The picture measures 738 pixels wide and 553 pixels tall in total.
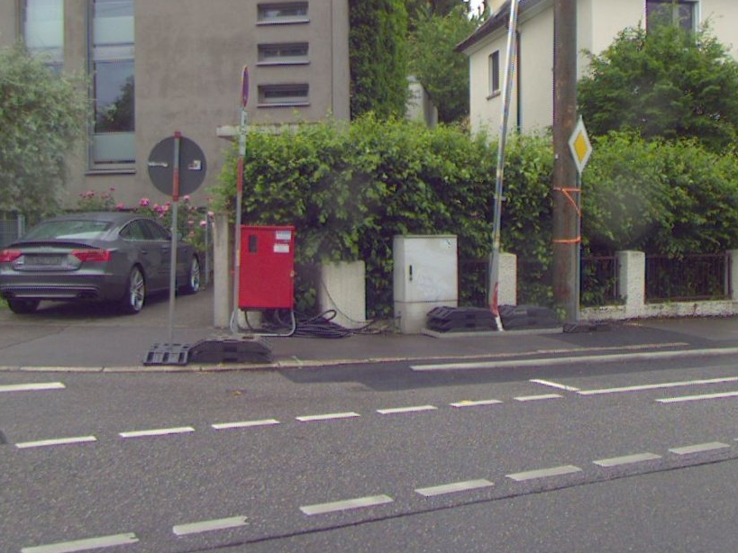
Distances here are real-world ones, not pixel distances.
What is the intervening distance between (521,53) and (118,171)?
46.9 ft

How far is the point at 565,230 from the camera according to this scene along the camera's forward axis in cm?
1254

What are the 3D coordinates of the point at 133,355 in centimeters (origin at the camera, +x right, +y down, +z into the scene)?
(-232, 74, 875)

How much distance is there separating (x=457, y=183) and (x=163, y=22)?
9.40m

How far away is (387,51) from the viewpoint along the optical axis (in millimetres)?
22896

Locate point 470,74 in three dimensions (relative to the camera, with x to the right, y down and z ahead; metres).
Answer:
(3.75, -7.20, 32.58)

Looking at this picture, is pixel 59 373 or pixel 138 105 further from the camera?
pixel 138 105

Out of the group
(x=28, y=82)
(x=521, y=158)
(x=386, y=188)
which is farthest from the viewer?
(x=28, y=82)

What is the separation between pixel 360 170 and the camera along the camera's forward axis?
37.8 ft

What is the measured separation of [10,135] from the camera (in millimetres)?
14272

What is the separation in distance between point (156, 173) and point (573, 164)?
20.5 feet

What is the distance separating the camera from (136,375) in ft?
27.6

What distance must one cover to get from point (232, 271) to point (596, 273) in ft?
20.0

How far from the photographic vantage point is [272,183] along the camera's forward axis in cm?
1131

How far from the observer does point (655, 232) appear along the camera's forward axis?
13.9 m

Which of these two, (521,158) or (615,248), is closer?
(521,158)

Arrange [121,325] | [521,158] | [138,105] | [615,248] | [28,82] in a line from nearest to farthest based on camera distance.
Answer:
[121,325]
[521,158]
[615,248]
[28,82]
[138,105]

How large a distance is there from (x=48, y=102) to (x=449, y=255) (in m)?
7.68

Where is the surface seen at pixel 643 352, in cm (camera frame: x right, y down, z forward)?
(318, 84, 1041)

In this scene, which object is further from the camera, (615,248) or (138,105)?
(138,105)

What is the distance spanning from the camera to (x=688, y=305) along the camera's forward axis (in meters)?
14.3

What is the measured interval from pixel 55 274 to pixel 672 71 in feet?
43.2

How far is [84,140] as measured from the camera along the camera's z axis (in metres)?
19.1
